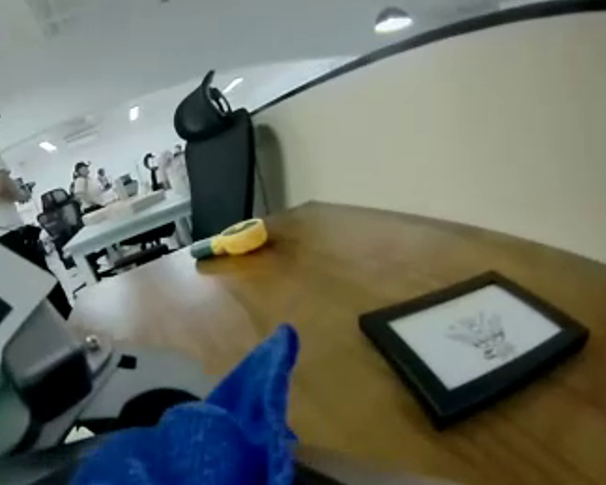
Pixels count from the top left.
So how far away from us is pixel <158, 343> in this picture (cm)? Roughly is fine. 26 centimetres
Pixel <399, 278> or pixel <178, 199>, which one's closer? pixel <399, 278>
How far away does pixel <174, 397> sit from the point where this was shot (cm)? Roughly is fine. 10 centimetres
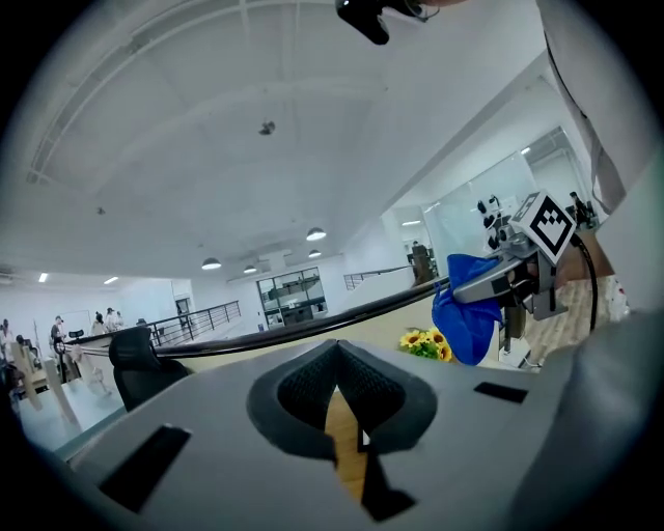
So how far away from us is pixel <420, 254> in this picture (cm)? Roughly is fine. 237 centimetres
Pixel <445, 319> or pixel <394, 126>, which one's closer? pixel <445, 319>
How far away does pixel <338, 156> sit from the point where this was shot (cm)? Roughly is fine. 287 centimetres
